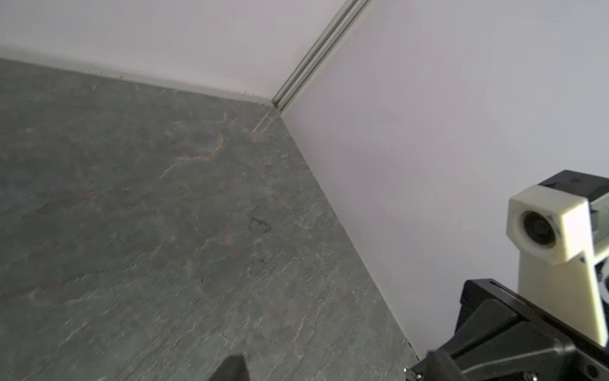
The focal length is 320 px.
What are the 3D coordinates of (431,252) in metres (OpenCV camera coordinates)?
(0.278, 0.126, 0.673)

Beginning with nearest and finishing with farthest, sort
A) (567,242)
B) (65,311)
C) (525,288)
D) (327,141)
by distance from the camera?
(567,242) → (525,288) → (65,311) → (327,141)

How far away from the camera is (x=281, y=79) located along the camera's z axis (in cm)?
83.9

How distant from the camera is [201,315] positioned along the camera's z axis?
16.61 inches

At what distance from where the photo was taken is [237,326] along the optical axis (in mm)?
445

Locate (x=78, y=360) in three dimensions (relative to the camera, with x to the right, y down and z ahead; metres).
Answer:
(-0.215, 0.153, 0.327)

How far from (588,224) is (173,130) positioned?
1.867ft

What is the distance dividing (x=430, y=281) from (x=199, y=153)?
529mm

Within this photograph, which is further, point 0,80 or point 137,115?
point 137,115

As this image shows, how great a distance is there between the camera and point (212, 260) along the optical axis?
1.568 ft

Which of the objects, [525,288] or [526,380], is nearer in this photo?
[526,380]

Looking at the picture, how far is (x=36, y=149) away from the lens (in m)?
0.41

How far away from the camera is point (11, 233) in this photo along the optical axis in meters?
0.35

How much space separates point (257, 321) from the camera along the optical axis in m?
0.47

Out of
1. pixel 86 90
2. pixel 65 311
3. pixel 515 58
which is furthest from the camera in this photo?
pixel 515 58

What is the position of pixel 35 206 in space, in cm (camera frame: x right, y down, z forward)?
(-29.3, 1.6, 38.0)

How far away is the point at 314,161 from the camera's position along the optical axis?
2.735 ft

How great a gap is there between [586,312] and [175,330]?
394mm

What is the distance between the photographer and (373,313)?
2.091ft

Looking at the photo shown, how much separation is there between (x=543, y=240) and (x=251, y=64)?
2.277 ft

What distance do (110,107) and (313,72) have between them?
0.47 metres

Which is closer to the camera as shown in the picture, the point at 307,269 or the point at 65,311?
the point at 65,311

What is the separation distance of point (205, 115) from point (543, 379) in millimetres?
628
